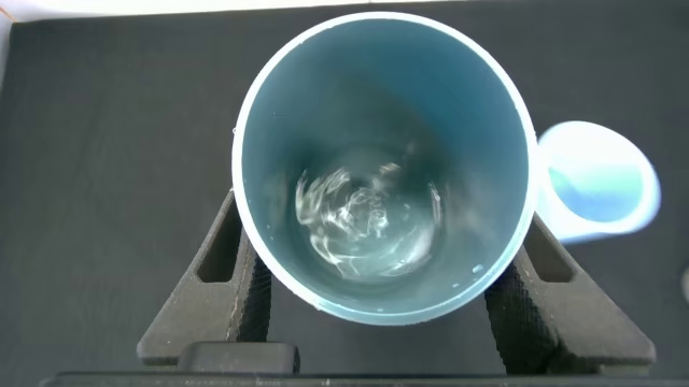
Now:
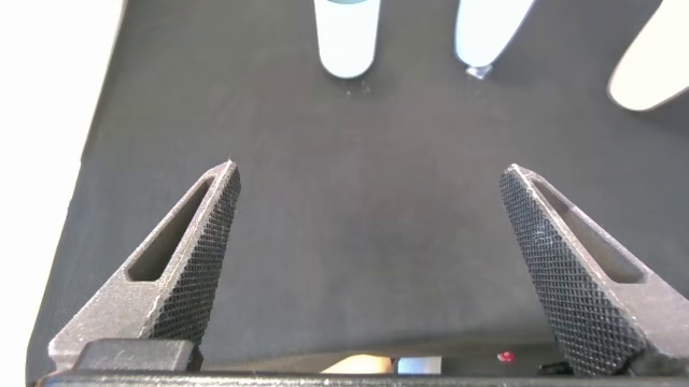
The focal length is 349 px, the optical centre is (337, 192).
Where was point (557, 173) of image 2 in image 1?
out of view
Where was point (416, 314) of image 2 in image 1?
out of view
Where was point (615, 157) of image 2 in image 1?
out of view
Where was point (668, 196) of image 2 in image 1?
out of view
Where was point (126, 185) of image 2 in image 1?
out of view
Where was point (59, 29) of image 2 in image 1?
out of view
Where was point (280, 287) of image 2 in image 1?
out of view
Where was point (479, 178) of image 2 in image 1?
out of view
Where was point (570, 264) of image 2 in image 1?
on the gripper
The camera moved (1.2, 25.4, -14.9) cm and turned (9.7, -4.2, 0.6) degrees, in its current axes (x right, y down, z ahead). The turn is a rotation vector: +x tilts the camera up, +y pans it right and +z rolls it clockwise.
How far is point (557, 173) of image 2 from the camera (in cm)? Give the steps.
Same point in image 1: out of view, so can't triangulate
Depth ≈ 35.8 cm
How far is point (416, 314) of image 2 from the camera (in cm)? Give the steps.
Same point in image 1: out of view, so can't triangulate
Depth ≈ 29.6 cm
